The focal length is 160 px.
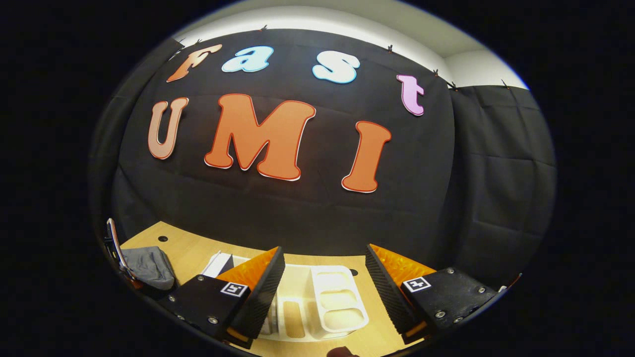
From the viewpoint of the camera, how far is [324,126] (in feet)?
1.656

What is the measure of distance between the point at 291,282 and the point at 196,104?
74.6cm

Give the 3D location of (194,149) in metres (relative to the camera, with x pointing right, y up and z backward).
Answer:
(-0.454, 0.136, -0.440)

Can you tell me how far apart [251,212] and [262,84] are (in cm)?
53.5

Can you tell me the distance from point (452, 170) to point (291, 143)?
0.862m

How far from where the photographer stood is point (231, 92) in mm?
420

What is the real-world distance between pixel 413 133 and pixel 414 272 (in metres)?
0.687

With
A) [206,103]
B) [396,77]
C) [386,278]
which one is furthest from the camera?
[396,77]

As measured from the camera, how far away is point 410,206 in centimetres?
64.5

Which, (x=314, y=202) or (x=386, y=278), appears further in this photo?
(x=314, y=202)

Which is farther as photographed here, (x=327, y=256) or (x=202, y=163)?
(x=327, y=256)

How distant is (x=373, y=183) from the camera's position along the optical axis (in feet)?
1.918

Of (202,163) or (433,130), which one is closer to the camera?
(202,163)

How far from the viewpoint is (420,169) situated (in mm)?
617

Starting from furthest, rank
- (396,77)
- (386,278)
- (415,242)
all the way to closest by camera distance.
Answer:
(415,242) > (396,77) > (386,278)

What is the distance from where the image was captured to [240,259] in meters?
0.291

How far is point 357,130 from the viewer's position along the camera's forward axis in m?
0.527

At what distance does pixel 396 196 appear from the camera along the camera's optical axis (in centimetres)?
61.8

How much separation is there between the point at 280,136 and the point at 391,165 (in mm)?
435

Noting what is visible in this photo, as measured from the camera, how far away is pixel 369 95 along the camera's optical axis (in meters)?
0.509

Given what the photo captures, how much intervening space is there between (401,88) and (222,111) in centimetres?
74.6

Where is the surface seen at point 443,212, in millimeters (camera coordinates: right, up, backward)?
(701, -193, -677)

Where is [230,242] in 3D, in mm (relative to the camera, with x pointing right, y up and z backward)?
(-385, -299, -577)
